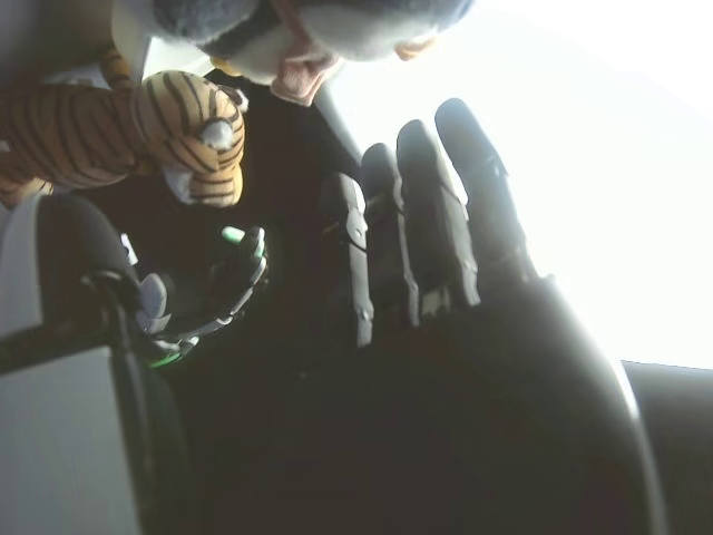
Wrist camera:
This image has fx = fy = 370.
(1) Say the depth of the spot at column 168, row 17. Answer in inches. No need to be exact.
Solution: About 6 inches.
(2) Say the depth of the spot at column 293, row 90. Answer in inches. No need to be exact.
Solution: About 10 inches.
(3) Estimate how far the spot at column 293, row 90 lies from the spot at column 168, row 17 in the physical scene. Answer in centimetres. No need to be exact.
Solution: About 10 centimetres.
